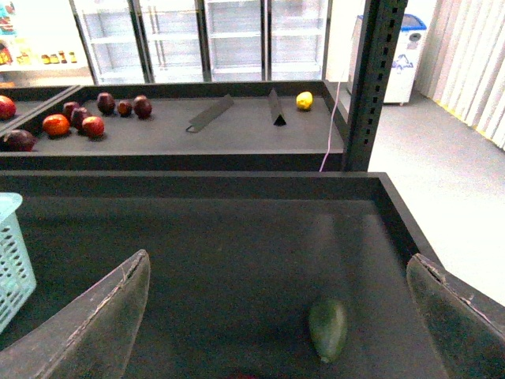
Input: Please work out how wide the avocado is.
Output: 55mm
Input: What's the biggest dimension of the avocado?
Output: 94mm
